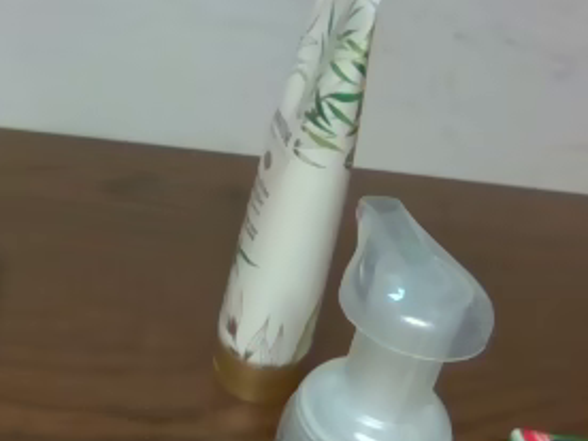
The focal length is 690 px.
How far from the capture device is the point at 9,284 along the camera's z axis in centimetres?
38.8

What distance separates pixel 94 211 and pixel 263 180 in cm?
21.7

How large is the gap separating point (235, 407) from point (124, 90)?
1.091 feet

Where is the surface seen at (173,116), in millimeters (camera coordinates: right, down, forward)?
(-107, -91, 601)

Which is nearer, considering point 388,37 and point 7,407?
point 7,407

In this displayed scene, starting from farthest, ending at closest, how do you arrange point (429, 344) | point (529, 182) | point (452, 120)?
point (529, 182)
point (452, 120)
point (429, 344)

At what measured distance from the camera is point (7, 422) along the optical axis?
0.985 ft

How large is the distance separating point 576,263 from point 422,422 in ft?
1.456

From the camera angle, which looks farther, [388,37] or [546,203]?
[546,203]

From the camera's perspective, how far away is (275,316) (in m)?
0.327

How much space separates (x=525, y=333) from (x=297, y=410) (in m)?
0.321

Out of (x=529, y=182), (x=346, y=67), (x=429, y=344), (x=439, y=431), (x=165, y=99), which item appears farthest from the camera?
(x=529, y=182)

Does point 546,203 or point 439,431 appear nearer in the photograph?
point 439,431

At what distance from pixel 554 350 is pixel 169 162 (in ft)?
1.054

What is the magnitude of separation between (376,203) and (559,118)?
524 millimetres

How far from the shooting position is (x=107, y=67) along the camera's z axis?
1.862 ft

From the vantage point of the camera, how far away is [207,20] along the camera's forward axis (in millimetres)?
564

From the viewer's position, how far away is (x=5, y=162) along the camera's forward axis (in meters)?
0.522

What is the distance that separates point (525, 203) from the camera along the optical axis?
0.663 metres

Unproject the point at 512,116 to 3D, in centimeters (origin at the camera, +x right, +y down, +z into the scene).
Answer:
(19.2, -9.3, 65.9)

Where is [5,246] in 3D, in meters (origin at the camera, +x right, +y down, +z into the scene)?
(-0.186, 0.016, 0.422)

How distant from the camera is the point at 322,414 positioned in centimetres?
17.5

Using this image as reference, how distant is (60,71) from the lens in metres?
0.561
